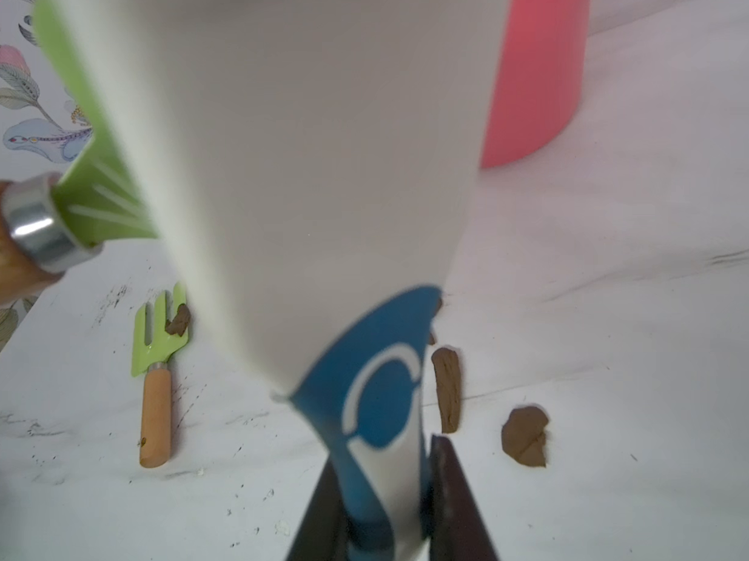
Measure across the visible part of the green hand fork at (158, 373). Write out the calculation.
Actual span ~ 18.3 cm
Edge pixels: (152, 467), (164, 291)
Span in the image = sqrt((164 - 152)**2 + (467 - 291)**2) = 176 px
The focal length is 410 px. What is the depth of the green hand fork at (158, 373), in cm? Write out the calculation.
Distance from the camera = focal length * actual span / span in the image = 410 * 18.3 / 176 = 42.6 cm
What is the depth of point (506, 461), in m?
0.259
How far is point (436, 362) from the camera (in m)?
0.304
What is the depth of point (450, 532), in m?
0.061
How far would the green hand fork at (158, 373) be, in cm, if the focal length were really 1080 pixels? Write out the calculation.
Distance from the camera = focal length * actual span / span in the image = 1080 * 18.3 / 176 = 112.3 cm
